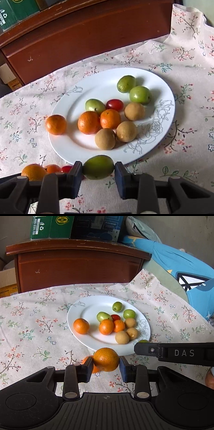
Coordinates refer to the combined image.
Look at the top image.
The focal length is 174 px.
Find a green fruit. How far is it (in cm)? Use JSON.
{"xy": [98, 166], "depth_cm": 13.7}
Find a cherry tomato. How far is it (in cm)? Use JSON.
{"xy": [114, 104], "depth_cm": 25.9}
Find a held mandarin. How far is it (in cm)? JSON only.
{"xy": [33, 171], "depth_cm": 17.8}
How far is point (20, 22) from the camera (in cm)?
30.9
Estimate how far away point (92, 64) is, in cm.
37.8
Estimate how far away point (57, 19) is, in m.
0.32
